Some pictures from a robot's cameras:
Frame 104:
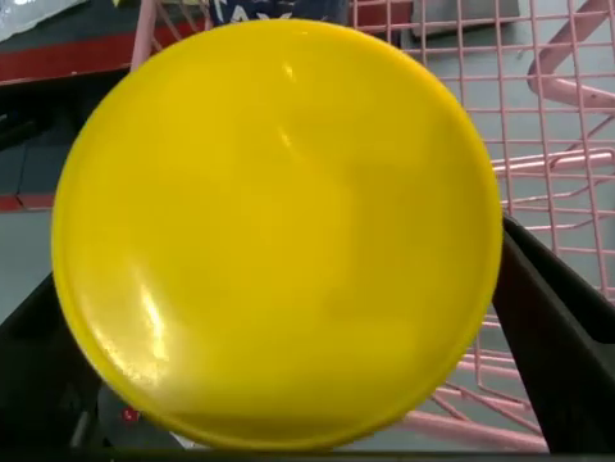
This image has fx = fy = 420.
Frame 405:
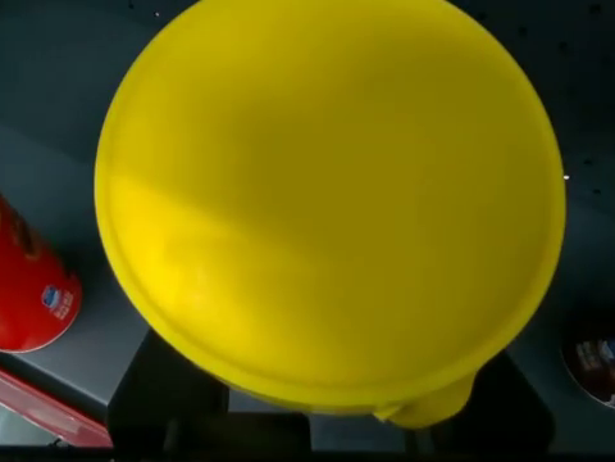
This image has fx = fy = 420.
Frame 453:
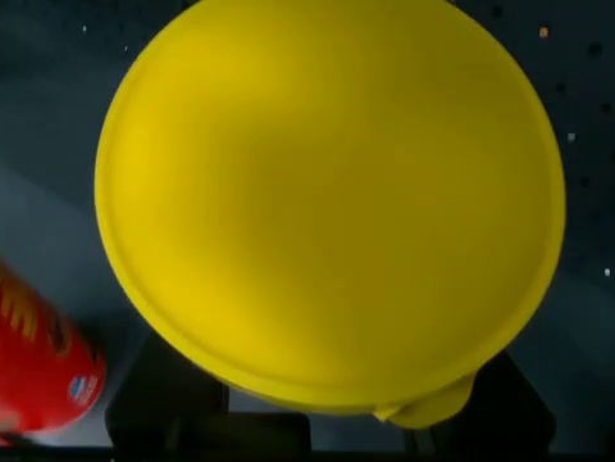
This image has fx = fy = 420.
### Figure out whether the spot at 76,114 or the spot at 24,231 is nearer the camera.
When the spot at 24,231 and the spot at 76,114 are compared by distance to the camera, the closer is the spot at 24,231.

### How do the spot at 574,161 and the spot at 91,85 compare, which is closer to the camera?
Comparing how far the spot at 574,161 and the spot at 91,85 are from the camera, the nearer is the spot at 574,161.

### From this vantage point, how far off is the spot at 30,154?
In this image, the depth of the spot at 30,154 is roughly 32.6 cm.

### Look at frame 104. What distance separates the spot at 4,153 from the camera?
The photo places the spot at 4,153 at a depth of 95.3 cm.

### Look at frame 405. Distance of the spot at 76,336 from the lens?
Seen from the camera, the spot at 76,336 lies at a depth of 24.5 cm.

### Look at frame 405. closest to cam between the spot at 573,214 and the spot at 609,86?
The nearer to the camera, of the spot at 573,214 and the spot at 609,86, is the spot at 609,86.

